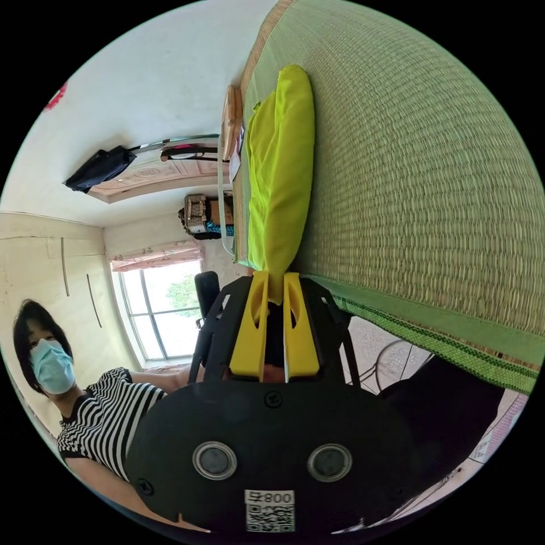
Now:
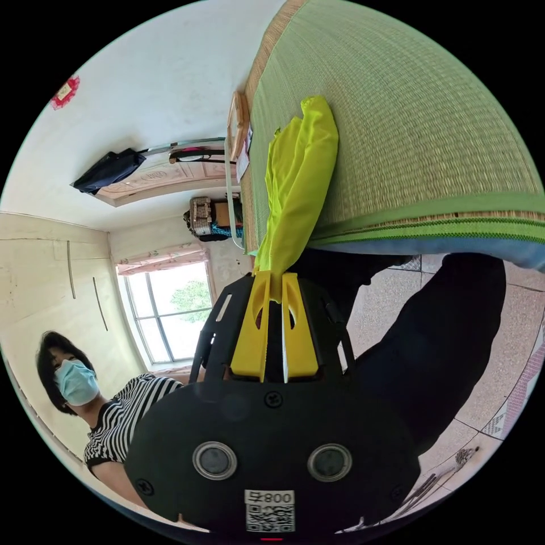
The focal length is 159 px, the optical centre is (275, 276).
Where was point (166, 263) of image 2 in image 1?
[160, 260]
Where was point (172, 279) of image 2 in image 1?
[167, 277]
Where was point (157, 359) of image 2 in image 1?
[151, 356]
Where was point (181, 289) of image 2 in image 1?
[177, 284]
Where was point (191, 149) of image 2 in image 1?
[184, 146]
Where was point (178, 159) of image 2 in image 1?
[170, 157]
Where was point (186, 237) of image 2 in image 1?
[181, 234]
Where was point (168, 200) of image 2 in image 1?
[162, 196]
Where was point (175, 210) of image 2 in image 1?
[169, 207]
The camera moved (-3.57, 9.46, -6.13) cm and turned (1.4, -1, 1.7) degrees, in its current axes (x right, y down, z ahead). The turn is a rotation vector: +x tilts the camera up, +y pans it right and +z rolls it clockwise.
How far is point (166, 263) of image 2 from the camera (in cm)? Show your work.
Match in image 1: (160, 260)
Lens distortion: too large to triangulate
Depth by eye: about 295.3 cm
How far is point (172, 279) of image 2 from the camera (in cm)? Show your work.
Match in image 1: (167, 277)
Lens distortion: too large to triangulate
Depth by eye: about 322.1 cm
